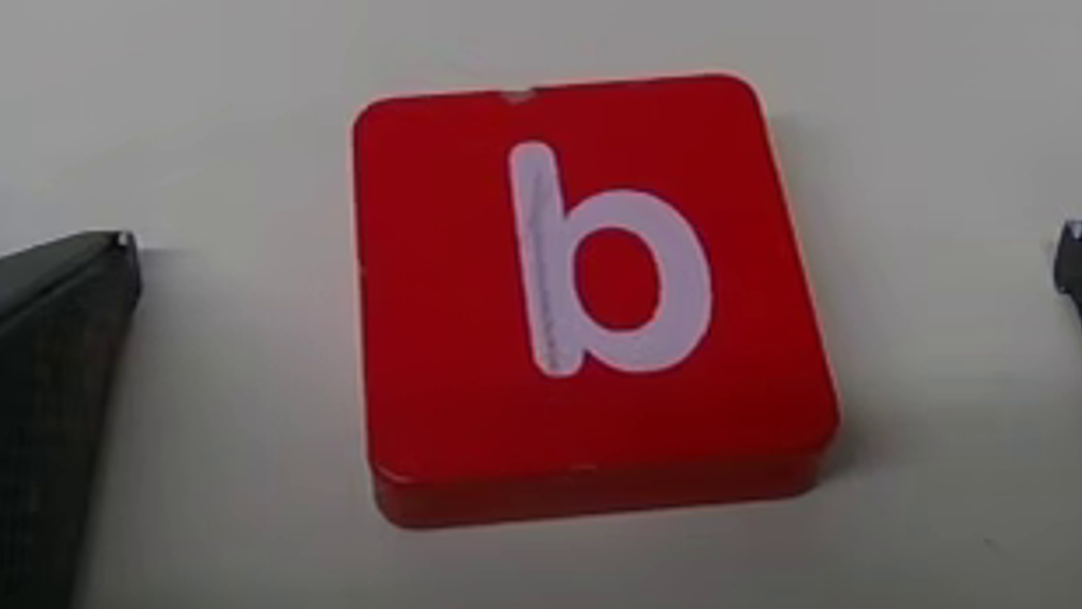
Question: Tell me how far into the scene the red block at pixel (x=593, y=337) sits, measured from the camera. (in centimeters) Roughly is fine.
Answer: 10 cm or so.

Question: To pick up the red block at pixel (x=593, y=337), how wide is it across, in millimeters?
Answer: Maybe 34 mm.

